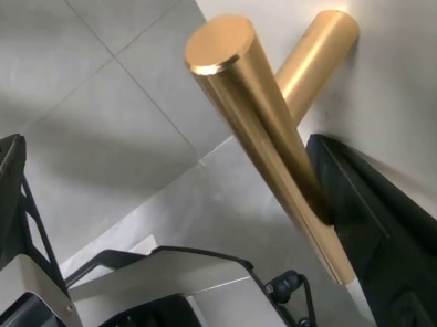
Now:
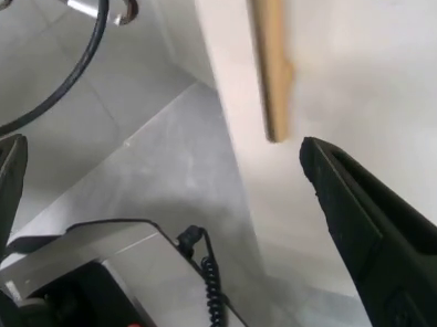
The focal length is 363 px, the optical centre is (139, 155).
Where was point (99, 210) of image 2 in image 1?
[191, 230]
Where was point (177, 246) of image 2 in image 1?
[270, 295]
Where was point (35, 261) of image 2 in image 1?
[122, 280]
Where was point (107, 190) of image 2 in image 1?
[202, 210]
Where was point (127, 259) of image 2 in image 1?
[213, 298]
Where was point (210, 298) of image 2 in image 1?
out of view
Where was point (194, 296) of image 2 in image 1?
out of view
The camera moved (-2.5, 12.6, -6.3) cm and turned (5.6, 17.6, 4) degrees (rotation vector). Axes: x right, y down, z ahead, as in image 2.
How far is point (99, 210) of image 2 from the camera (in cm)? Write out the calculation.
In image 1: (191, 230)
Lens distortion: small
Without the rotation = (191, 230) rotated by (-5.6, -17.6, -4) degrees = (85, 268)
Parallax in y = 268 - 210 = 58 px
Pixels from centre = 268 - 155 = 113 px
Depth = (focal length * move down - pixels from centre * move ahead) / parallax = (363 * 12.6 - 113 * (-6.3)) / 58 = (4573.8 - (-711.9)) / 58 = 5285.7 / 58 = 91.1 cm
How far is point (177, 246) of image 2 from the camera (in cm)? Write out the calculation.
In image 1: (270, 295)
Lens distortion: small
Without the rotation = (270, 295) rotated by (-5.6, -17.6, -4) degrees = (166, 321)
Parallax in y = 321 - 246 = 75 px
Pixels from centre = 321 - 155 = 166 px
Depth = (focal length * move down - pixels from centre * move ahead) / parallax = (363 * 12.6 - 166 * (-6.3)) / 75 = (4573.8 - (-1045.8)) / 75 = 5619.6 / 75 = 74.9 cm
